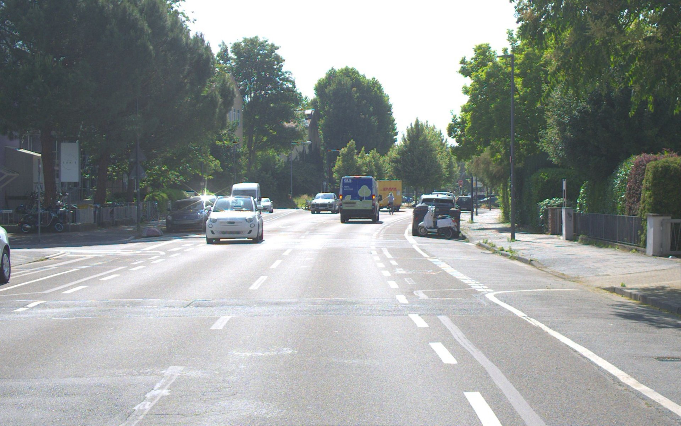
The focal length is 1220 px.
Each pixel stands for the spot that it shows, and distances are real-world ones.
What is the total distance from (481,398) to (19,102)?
4001 centimetres

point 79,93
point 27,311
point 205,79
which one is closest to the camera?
point 27,311

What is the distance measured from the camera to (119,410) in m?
8.19

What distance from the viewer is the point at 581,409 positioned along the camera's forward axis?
8471 millimetres

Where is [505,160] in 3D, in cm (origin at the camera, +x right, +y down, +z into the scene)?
(804, -227, 5834)

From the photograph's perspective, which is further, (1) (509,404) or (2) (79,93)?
(2) (79,93)

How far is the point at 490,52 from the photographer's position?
53329 mm

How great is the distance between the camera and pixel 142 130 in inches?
1952

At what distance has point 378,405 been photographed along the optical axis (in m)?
8.52

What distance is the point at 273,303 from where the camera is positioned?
54.5ft

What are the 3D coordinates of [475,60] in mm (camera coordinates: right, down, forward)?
(6359, -6836, 56365)

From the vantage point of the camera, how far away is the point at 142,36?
160 ft

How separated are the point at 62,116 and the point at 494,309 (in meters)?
34.0

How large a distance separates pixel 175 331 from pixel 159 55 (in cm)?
3677

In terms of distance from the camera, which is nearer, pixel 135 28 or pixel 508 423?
pixel 508 423

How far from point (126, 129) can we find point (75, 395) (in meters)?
41.8

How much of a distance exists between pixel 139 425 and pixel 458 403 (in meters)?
2.36

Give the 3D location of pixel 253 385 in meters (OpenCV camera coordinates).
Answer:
(-0.65, 1.34, 9.27)

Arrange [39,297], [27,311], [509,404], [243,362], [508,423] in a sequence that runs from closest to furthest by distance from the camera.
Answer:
[508,423] → [509,404] → [243,362] → [27,311] → [39,297]

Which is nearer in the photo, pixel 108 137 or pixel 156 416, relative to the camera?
pixel 156 416

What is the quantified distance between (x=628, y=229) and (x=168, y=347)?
73.9 ft

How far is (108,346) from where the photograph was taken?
38.5 feet

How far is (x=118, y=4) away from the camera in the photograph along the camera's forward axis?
159ft
